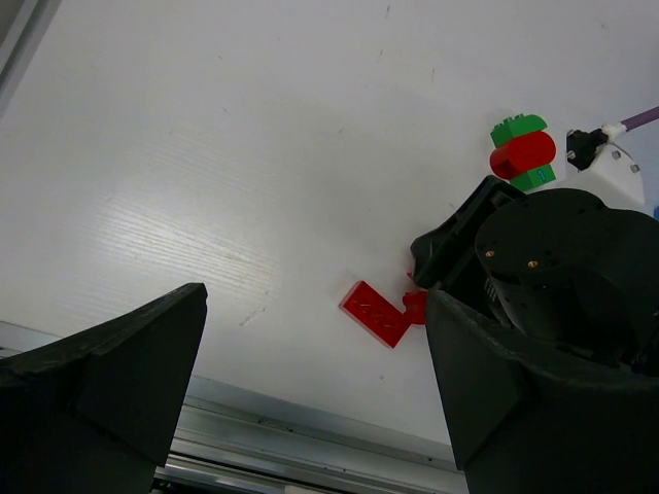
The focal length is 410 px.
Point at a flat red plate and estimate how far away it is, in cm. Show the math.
Position in the image: (376, 312)
Edge pixels: (349, 291), (402, 336)
Size in the image = √((402 - 349)² + (336 - 291)²) = 70 px
Real size ≈ 6.7 cm
Distance = focal length × real size / size in the image = 410 × 6.7 / 70 = 39.2 cm
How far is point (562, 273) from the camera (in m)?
0.159
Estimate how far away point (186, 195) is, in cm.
37.7
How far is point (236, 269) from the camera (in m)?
0.378
